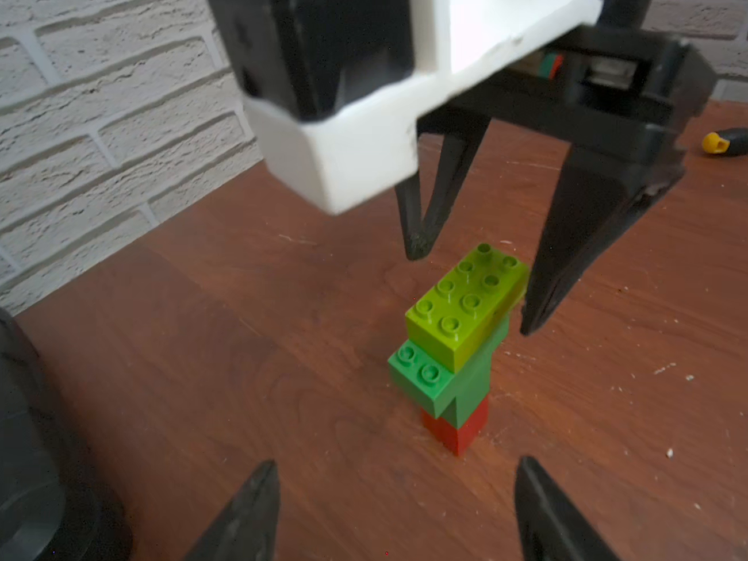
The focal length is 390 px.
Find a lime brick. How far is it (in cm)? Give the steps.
Position in the image: (456, 315)
Endpoints: (425, 349), (508, 255)
Size in pixels = sqrt((508 - 425)^2 + (349 - 255)^2) = 125 px
Real size: about 6.3 cm
Depth = focal length * real size / size in pixels = 390 * 6.3 / 125 = 19.7 cm
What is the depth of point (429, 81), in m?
0.082
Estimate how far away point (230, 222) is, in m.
0.473
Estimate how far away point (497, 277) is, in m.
0.193
